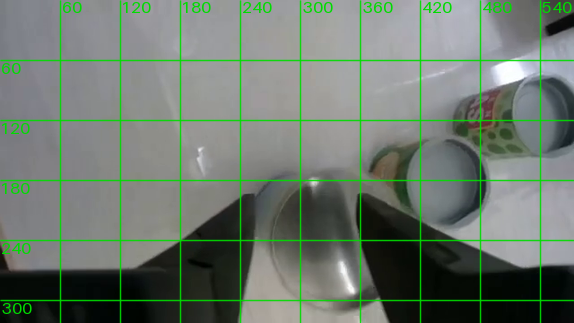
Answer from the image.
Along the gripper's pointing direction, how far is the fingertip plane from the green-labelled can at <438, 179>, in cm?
around 9 centimeters
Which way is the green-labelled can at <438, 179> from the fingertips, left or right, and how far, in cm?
9 centimeters to the right
